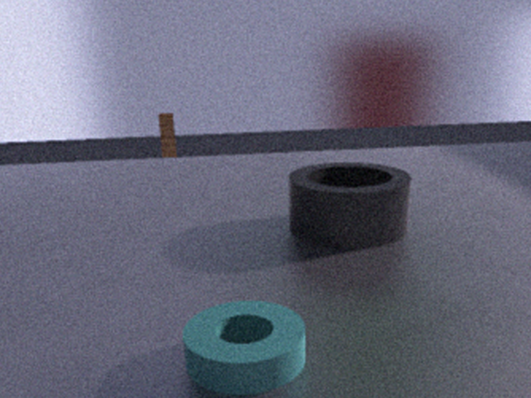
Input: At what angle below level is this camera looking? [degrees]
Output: 17
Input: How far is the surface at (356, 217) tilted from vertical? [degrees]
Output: 0
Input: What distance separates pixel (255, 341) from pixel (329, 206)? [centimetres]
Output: 16.4
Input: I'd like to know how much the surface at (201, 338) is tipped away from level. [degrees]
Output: 0
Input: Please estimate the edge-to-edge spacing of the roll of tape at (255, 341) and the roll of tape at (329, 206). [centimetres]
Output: 14.3
